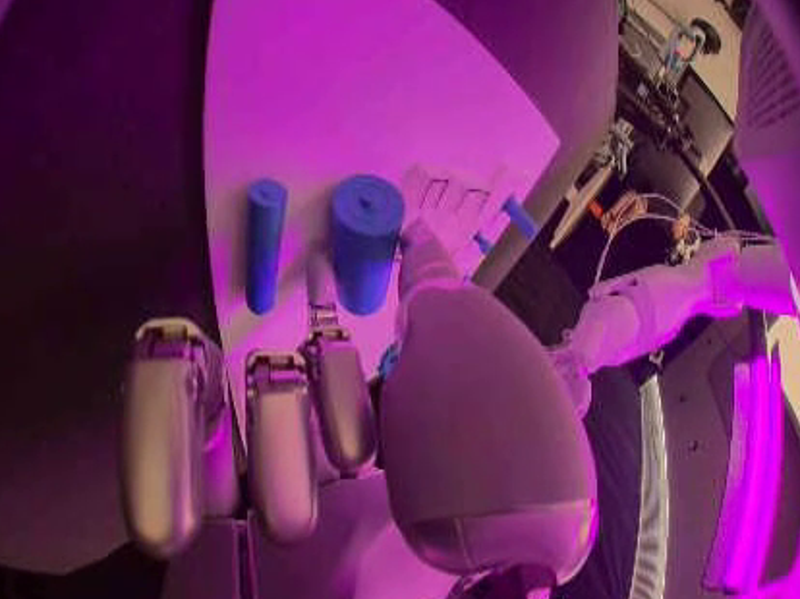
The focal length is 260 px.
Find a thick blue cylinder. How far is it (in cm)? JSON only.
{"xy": [265, 198], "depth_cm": 8.1}
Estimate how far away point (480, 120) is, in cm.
14.5
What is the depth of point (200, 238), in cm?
8.8
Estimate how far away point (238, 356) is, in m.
0.15
